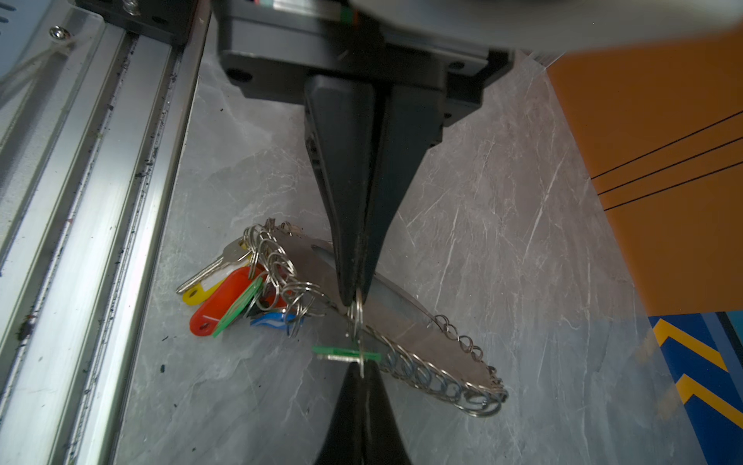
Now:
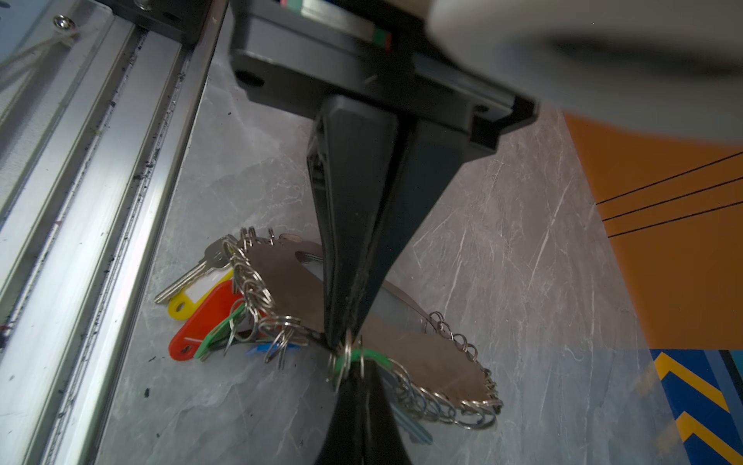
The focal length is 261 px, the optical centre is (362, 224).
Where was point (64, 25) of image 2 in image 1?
[59, 35]
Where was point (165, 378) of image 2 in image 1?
[178, 355]
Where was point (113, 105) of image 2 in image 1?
[111, 108]
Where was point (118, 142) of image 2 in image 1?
[119, 143]
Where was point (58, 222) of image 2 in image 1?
[70, 220]
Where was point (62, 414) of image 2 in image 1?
[87, 391]
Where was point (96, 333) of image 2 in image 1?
[113, 318]
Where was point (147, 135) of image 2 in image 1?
[145, 135]
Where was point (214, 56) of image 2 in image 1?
[203, 56]
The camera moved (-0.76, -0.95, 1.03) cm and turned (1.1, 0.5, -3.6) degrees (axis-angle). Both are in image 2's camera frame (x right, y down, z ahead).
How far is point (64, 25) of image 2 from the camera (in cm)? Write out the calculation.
Match in image 1: (59, 35)
Lens distortion: small, but non-square pixels can throw off triangulation
Depth by eye ≈ 16.8 cm
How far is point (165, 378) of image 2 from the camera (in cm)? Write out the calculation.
Match in image 1: (178, 355)
Lens distortion: small, but non-square pixels can throw off triangulation
Depth by eye ≈ 14.0 cm
